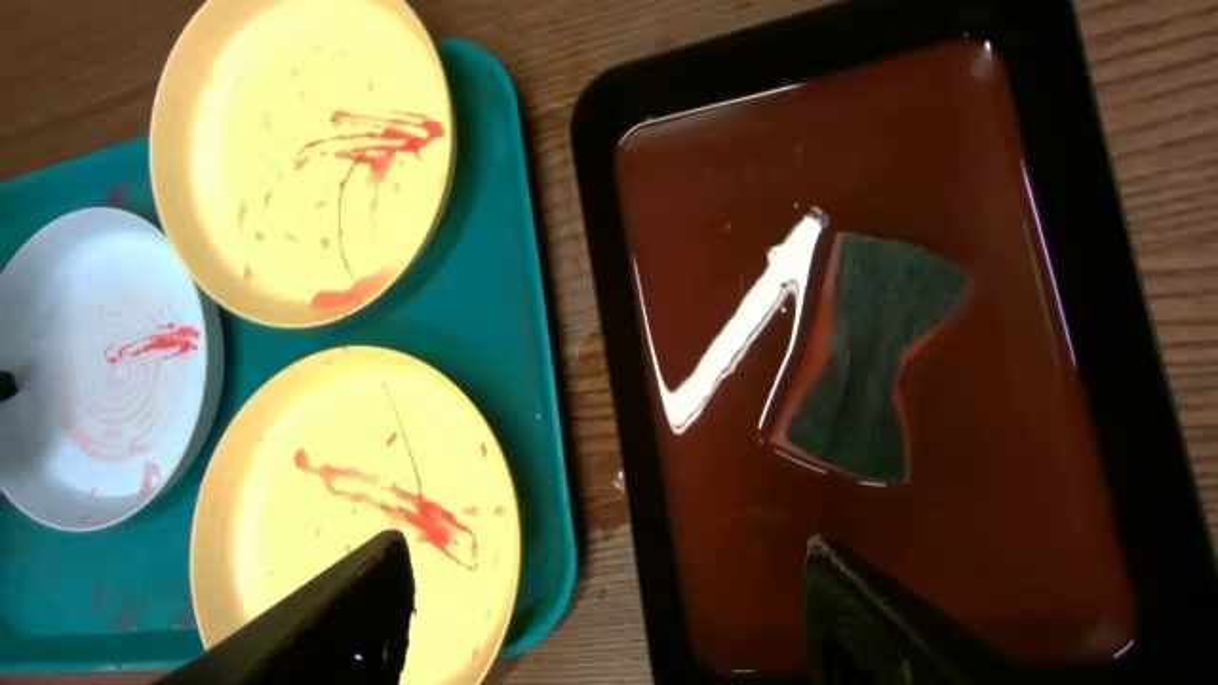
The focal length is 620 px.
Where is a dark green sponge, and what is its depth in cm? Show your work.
Pixel: (874, 352)
Opposite edges: (835, 467), (908, 245)
Size in the image = sqrt((908 - 835)**2 + (467 - 245)**2) = 234 px
Physical size ~ 8.8 cm
Depth = focal length * physical size / size in the image = 620 * 8.8 / 234 = 23.3 cm
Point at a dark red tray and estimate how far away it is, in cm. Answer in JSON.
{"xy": [1066, 381], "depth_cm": 23.3}
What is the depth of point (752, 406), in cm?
26.1
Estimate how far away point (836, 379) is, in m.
0.235
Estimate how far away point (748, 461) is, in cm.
26.1
